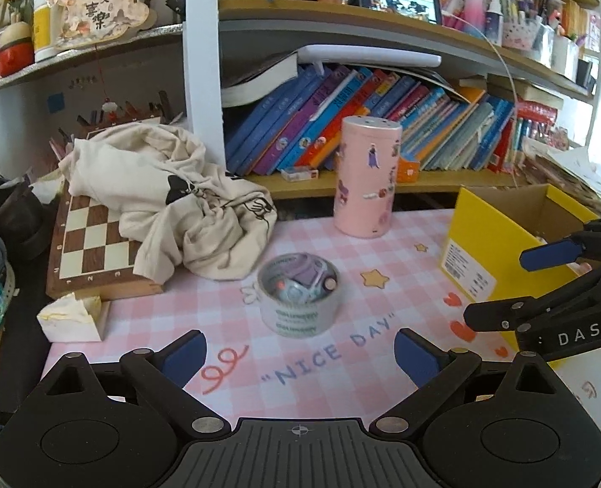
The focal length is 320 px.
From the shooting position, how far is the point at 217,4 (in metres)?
0.308

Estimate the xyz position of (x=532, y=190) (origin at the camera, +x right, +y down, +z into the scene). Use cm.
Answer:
(35.6, -8.6, 38.5)

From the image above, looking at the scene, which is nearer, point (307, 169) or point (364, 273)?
point (364, 273)

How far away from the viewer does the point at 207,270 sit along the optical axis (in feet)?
1.207

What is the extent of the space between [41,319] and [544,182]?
0.907 meters

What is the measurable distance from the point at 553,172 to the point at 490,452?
70.3 centimetres

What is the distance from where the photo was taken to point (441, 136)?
54.7cm

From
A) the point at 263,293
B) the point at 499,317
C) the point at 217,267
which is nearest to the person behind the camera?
the point at 499,317

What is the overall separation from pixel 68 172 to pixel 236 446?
427 mm

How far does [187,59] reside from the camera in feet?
1.077

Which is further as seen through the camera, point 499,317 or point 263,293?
point 263,293

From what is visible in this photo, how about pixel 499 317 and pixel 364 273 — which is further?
pixel 364 273

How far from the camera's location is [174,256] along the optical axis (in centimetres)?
33.7

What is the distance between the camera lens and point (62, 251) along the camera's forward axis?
0.299 metres

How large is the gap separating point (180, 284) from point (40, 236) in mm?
206

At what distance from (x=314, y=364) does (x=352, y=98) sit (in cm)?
42.9

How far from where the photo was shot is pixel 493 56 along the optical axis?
18.00 inches

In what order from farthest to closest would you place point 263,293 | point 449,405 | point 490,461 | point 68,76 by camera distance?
point 68,76 → point 263,293 → point 449,405 → point 490,461

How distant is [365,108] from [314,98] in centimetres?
9.5

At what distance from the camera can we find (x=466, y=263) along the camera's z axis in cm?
34.5

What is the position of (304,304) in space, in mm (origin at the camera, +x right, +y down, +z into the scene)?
(4, 55, 281)

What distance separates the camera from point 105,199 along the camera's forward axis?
0.283 metres

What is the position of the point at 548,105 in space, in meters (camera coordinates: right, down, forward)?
(0.646, -0.375, 0.574)
